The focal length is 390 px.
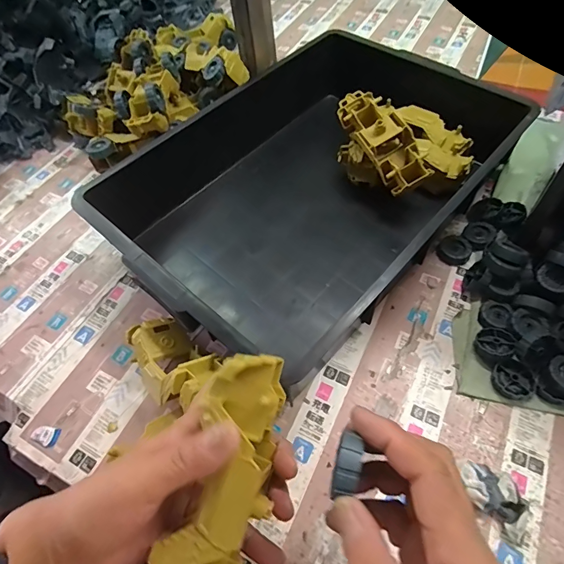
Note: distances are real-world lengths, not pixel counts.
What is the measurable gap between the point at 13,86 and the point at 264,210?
55.1cm

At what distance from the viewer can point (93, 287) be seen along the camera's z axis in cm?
49.7

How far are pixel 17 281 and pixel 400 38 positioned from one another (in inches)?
32.88

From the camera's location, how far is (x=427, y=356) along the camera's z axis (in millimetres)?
422

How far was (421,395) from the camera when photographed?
400mm

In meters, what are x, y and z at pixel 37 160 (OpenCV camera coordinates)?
(-0.432, -0.215, 0.682)

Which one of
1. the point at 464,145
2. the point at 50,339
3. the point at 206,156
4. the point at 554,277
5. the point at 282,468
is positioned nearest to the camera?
the point at 282,468

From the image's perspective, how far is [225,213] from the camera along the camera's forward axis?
54.7 cm

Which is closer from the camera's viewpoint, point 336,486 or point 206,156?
point 336,486

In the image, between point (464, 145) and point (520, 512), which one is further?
point (464, 145)

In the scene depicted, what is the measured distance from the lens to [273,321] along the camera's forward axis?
455mm

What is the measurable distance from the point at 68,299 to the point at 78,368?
3.95 inches

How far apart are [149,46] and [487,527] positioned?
0.790 metres

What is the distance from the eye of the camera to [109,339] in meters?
0.457

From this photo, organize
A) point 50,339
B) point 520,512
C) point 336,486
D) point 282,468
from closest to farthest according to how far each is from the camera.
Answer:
point 336,486 < point 282,468 < point 520,512 < point 50,339

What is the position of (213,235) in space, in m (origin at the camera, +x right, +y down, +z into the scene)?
(-0.093, -0.064, 0.526)

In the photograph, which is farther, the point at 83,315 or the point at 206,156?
the point at 206,156

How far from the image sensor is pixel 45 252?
1.773 ft

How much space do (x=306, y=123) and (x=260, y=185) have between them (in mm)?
166

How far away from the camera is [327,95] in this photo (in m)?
0.675

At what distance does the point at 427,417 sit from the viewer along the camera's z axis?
38.7cm

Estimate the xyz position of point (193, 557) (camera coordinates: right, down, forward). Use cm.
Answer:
(-4.9, 15.3, 21.5)

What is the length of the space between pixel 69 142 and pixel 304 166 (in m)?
0.441
